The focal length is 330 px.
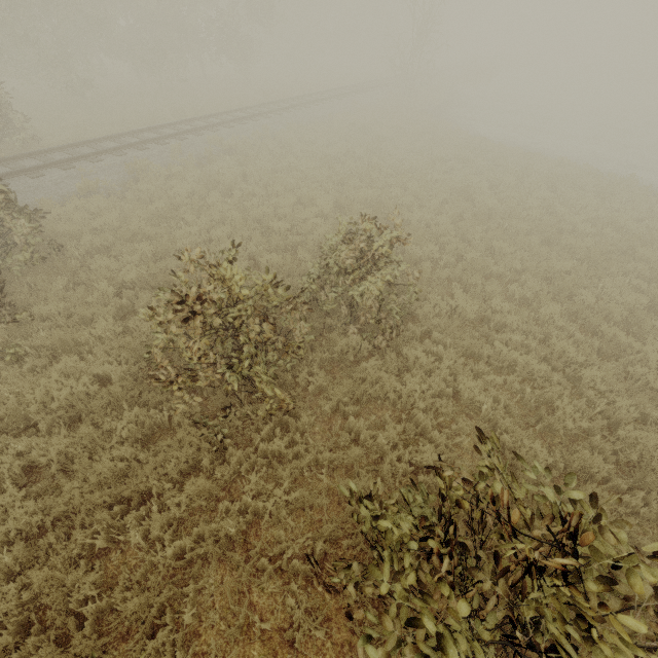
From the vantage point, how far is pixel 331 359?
259 inches

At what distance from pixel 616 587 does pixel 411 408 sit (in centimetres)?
376

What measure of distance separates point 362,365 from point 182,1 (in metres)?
27.4

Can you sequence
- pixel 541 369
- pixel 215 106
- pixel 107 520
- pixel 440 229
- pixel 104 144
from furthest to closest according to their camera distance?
pixel 215 106 → pixel 104 144 → pixel 440 229 → pixel 541 369 → pixel 107 520

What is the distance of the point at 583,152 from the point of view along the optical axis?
19391mm

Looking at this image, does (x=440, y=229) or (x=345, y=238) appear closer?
(x=345, y=238)

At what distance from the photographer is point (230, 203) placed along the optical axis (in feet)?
34.6

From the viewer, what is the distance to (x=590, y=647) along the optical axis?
6.31 feet

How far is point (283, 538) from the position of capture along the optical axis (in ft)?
13.6

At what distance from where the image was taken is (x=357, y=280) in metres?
6.07

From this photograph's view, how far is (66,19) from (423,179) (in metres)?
20.2

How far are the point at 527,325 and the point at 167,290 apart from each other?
7104 millimetres

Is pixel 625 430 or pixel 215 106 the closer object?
pixel 625 430

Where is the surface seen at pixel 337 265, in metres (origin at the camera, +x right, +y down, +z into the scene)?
(0.17, -1.25, 6.50)

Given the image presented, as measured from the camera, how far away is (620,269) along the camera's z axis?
9.06m

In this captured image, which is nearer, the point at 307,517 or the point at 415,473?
the point at 307,517

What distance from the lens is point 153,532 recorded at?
420cm

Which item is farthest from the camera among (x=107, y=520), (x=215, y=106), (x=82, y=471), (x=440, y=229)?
(x=215, y=106)

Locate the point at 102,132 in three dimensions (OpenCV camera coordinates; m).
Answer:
(-10.77, -9.35, 15.62)

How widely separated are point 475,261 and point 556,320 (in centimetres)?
243

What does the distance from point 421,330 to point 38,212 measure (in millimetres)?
9418

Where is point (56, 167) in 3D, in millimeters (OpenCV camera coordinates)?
(-9652, -5726, 11633)

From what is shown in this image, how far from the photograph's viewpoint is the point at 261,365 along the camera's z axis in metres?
4.66
